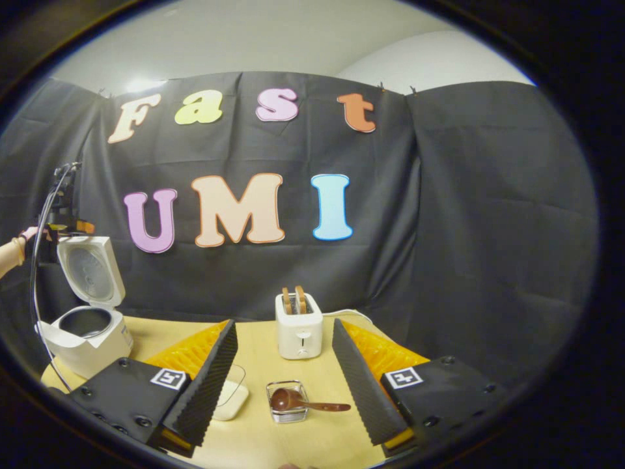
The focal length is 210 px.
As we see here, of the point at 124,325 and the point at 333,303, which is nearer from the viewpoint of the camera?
the point at 124,325

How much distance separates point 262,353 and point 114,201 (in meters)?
0.932

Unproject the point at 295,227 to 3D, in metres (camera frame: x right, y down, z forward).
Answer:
(-0.069, -0.034, 0.832)

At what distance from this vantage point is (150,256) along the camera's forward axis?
672 mm

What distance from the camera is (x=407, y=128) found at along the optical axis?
910mm

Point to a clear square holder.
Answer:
[288, 415]

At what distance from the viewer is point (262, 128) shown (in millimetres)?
772

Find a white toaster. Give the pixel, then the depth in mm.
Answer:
[299,326], 491 mm

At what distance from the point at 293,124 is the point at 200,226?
2.100 ft

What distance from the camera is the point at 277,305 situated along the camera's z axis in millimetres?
595

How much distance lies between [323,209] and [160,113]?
94.8cm

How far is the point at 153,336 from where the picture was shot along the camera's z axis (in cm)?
49.5

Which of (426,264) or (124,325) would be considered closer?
(124,325)

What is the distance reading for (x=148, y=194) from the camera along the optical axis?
650 mm

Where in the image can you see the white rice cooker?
(90, 335)

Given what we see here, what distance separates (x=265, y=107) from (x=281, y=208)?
1.808 feet

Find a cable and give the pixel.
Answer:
(34, 298)

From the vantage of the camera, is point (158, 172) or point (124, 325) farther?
point (158, 172)

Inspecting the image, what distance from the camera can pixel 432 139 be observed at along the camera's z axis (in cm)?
83.3

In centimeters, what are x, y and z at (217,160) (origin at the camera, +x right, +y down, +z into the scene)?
(-37.6, -34.6, 73.3)

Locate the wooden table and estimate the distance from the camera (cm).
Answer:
[262,352], 54.2 cm

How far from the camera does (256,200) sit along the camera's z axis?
787mm
